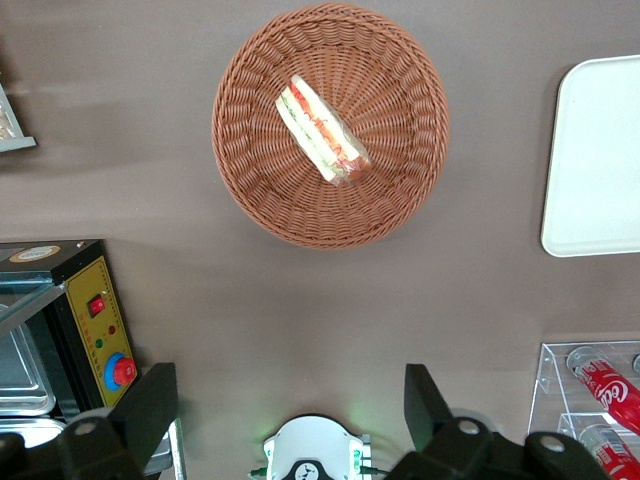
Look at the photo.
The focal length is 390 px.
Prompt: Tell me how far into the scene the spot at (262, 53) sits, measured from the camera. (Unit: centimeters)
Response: 45.9 cm

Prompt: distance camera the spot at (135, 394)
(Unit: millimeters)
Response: 123 mm

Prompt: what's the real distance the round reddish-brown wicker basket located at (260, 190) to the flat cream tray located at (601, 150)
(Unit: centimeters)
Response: 46.6 cm

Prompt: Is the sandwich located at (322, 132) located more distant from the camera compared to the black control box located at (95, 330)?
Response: no

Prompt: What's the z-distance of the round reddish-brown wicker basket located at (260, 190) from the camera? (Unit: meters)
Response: 0.539 m

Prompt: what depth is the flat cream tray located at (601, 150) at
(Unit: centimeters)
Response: 52.1 cm

